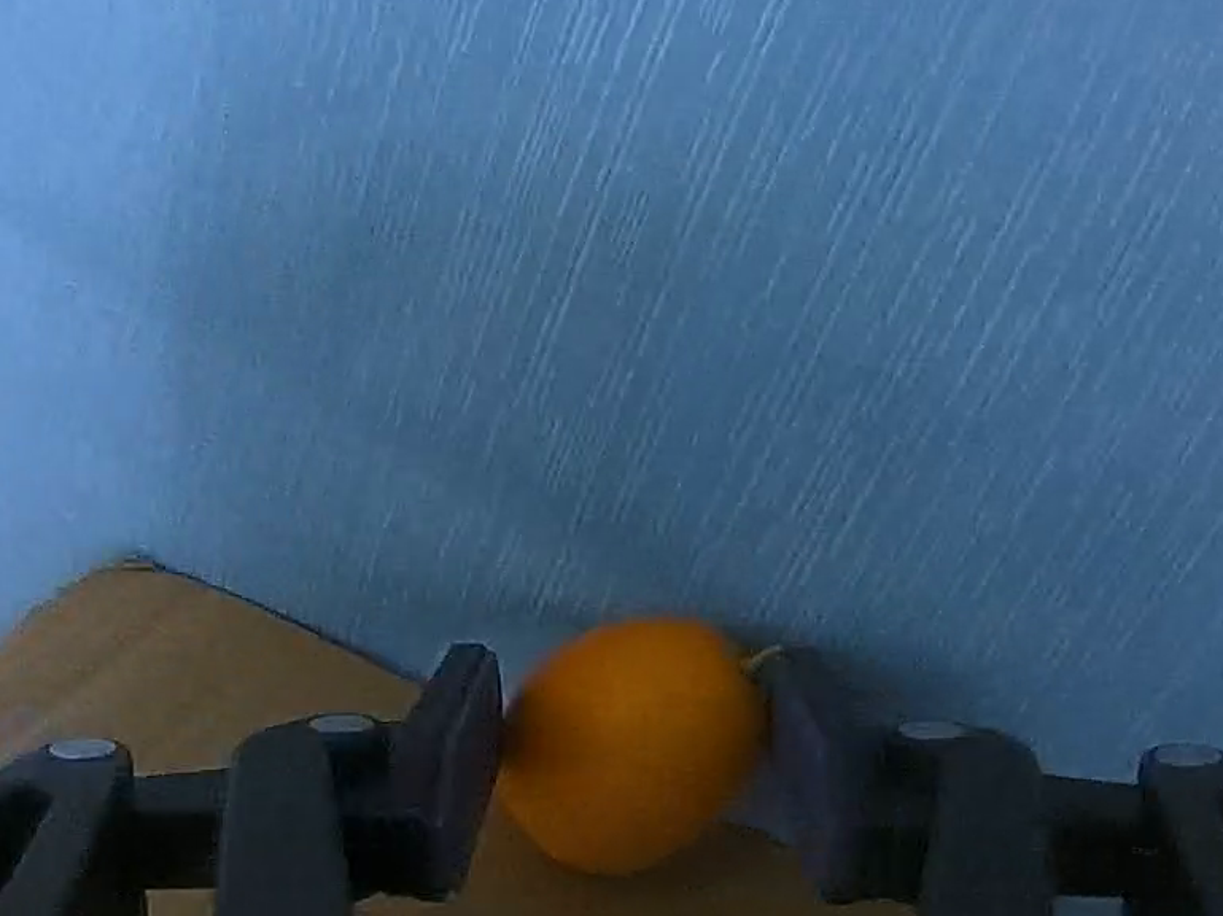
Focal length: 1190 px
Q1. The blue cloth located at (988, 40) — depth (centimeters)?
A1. 10.9 centimeters

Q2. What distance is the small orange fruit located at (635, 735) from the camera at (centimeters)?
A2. 12.5 centimeters

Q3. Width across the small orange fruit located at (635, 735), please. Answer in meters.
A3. 0.032 meters

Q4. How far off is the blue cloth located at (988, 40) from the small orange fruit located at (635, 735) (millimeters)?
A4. 81 millimeters

